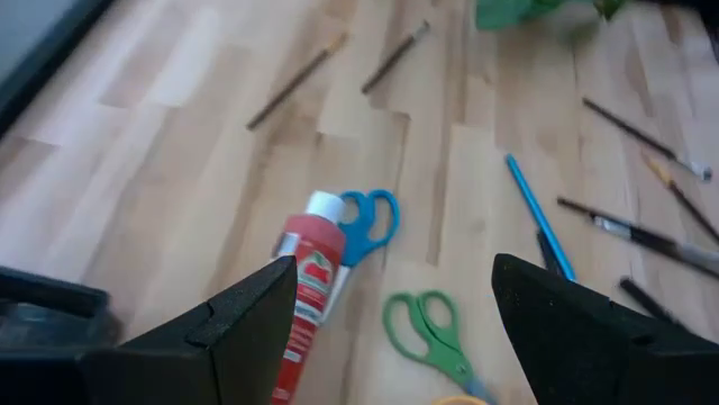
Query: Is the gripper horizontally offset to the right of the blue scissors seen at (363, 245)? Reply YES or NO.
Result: YES
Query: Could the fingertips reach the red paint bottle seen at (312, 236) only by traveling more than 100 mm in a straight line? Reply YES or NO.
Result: YES
